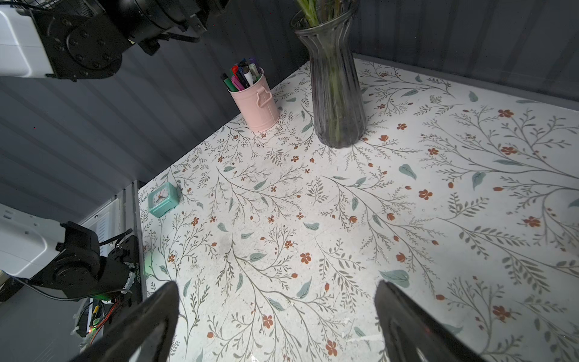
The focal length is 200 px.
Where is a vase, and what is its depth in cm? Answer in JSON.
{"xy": [340, 121], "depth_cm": 36.3}
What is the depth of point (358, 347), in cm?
23.5
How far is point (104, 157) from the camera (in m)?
0.550
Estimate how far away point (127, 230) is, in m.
0.467
